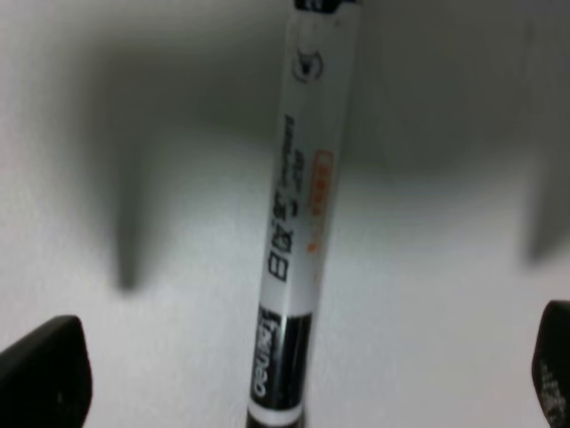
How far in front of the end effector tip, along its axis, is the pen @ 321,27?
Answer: Close to 1.3 cm.
